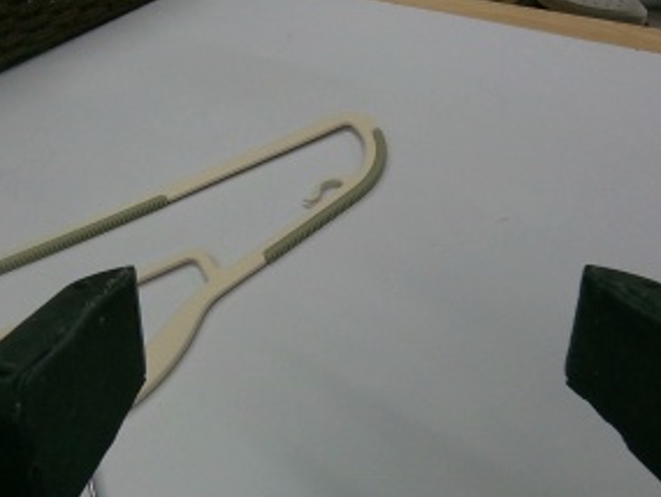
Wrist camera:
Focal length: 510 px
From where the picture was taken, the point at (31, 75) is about 39.9 centimetres away.
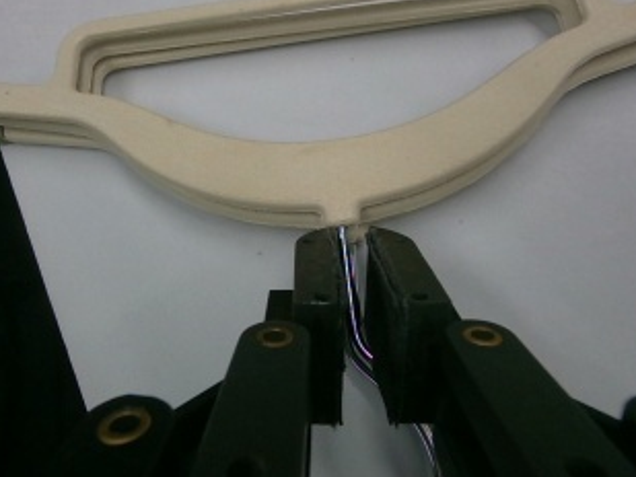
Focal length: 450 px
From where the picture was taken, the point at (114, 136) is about 11.9 centimetres away.
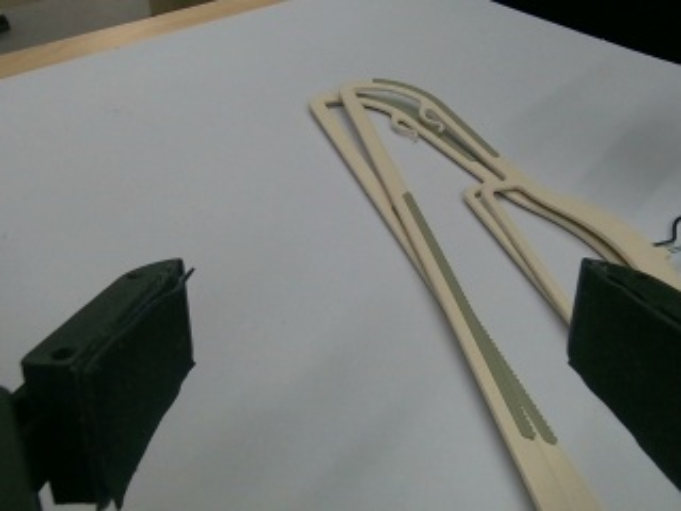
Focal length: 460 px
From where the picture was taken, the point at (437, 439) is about 18.6 centimetres away.
